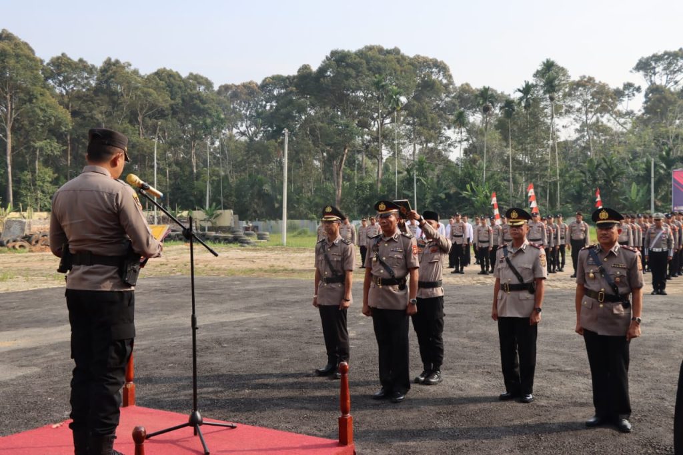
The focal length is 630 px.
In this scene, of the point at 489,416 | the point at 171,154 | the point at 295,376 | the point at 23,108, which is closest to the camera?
the point at 489,416

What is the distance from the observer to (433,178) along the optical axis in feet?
182

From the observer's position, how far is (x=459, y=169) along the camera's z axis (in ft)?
184

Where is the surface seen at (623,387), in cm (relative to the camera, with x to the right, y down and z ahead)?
(241, 137, 541)

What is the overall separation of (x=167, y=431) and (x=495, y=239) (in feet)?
60.0

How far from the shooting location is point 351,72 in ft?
218

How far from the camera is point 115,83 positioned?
226 ft

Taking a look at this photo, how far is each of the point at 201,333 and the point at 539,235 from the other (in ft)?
44.3

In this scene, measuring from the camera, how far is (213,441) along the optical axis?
4.89 metres

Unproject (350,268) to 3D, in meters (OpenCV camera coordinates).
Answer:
(0.10, 0.47, 7.28)

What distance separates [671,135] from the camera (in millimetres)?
58250

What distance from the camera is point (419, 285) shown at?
738 centimetres

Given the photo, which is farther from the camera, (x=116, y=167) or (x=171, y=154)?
(x=171, y=154)

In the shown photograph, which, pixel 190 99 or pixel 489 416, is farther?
pixel 190 99

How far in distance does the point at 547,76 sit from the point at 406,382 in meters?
54.8

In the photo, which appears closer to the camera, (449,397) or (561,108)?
(449,397)

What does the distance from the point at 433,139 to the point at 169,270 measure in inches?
2147

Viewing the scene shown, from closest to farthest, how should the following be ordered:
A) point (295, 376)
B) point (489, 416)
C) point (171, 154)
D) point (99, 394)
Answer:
point (99, 394)
point (489, 416)
point (295, 376)
point (171, 154)

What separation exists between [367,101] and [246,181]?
1550cm

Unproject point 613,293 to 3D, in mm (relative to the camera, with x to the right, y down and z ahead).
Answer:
(2391, 578, 5566)

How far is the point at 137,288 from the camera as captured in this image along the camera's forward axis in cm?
1658

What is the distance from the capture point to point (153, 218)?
4972 centimetres

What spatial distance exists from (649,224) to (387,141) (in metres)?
50.6
